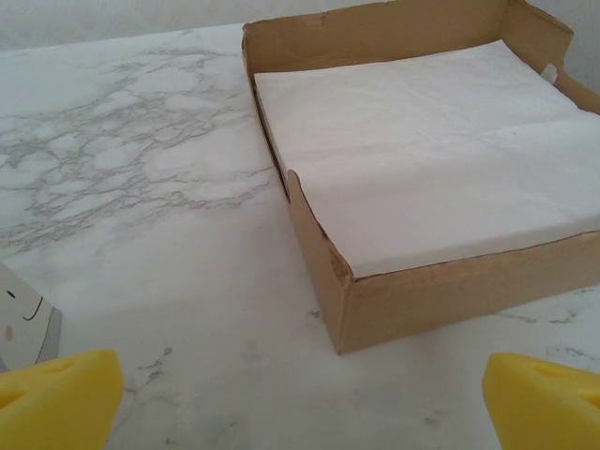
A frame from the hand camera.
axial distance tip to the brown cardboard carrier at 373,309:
3 cm
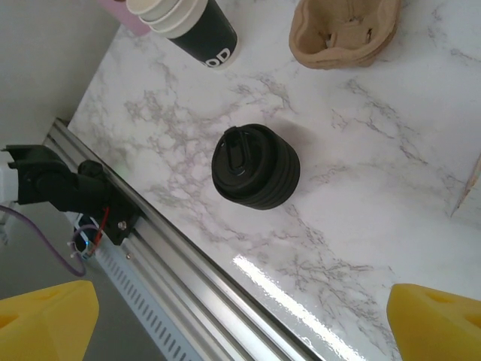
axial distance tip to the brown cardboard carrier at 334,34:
31 cm
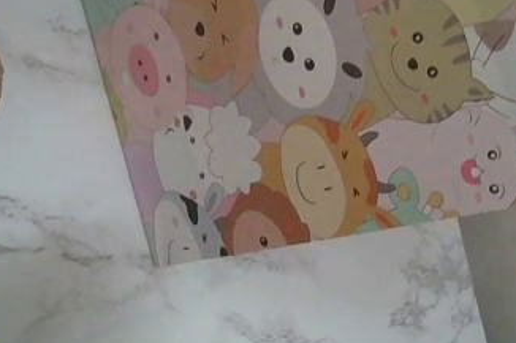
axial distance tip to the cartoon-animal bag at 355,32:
18 cm
